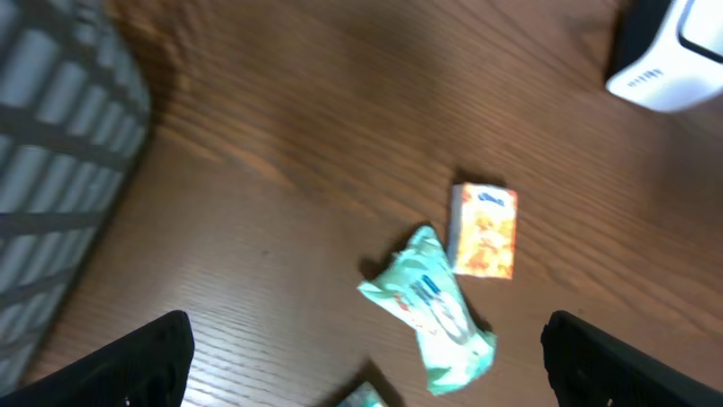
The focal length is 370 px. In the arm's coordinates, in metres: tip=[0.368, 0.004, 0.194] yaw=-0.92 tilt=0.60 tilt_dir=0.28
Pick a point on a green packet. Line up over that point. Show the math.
Green packet: at (415, 292)
Spot straight below the gripper: (300, 269)
Gap right in the picture: about 0.083 m
Gap up in the picture: about -0.014 m
Picture right, in the arm's axes = (cos(yaw), sin(yaw)) = (cos(-0.92), sin(-0.92)) = (0.606, -0.796)
Picture up, in the arm's axes = (-sin(yaw), cos(yaw)) = (0.796, 0.606)
Move = gap right * picture right + gap up * picture up = 0.083 * (0.606, -0.796) + (-0.014) * (0.796, 0.606) = (0.039, -0.075) m
Goal = tip + move = (0.368, 0.004) + (0.039, -0.075) = (0.407, -0.071) m
Length of the move = sqrt(0.039^2 + (-0.075)^2) = 0.085 m
Already lined up (within 0.02 m)? 0.085 >= 0.02, so no
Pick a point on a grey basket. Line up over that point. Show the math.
Grey basket: at (73, 92)
Spot straight below the gripper: (300, 269)
Gap right in the picture: about -0.101 m
Gap up in the picture: about 0.081 m
Picture right, in the arm's axes = (cos(yaw), sin(yaw)) = (cos(-0.92), sin(-0.92)) = (0.606, -0.796)
Picture up, in the arm's axes = (-sin(yaw), cos(yaw)) = (0.796, 0.606)
Move = gap right * picture right + gap up * picture up = -0.101 * (0.606, -0.796) + 0.081 * (0.796, 0.606) = (0.003, 0.129) m
Goal = tip + move = (0.368, 0.004) + (0.003, 0.129) = (0.371, 0.133) m
Length of the move = sqrt(0.003^2 + 0.129^2) = 0.129 m
Already lined up (within 0.02 m)? 0.129 >= 0.02, so no
